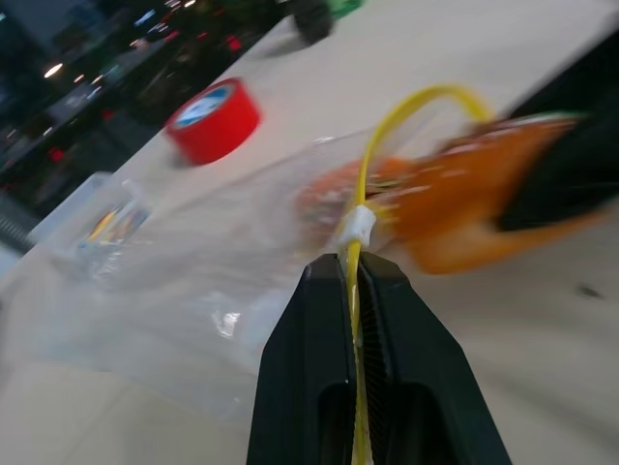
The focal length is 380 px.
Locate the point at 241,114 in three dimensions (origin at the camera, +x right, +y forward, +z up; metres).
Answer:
(-0.076, 0.414, 0.132)

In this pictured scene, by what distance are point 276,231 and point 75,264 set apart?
0.793 ft

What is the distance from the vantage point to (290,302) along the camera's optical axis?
0.078 metres

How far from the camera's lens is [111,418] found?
0.747 ft

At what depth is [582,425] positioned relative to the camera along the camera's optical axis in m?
0.125

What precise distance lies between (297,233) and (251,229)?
4.8cm

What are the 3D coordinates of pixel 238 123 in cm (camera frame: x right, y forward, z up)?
(-7.9, 41.5, 12.3)

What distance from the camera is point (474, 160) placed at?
11.7 cm

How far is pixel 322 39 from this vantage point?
0.521m

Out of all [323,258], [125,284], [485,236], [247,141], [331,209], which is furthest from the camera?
[247,141]

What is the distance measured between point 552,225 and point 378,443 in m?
0.085

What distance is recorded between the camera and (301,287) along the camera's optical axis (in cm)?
8.0

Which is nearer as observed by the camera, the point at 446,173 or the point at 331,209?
the point at 446,173

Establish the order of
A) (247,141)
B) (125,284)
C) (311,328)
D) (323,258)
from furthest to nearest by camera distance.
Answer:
(247,141), (125,284), (323,258), (311,328)

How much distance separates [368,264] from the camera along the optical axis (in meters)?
0.084

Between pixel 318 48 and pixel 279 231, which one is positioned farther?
pixel 318 48

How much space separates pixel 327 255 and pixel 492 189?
5.7 centimetres

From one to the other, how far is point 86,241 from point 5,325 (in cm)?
11.8

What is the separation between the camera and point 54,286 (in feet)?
1.305

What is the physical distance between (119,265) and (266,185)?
164mm

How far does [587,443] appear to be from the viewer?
4.79 inches

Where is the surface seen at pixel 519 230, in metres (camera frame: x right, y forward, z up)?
(0.064, 0.115, 0.002)

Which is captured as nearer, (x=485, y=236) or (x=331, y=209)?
(x=485, y=236)
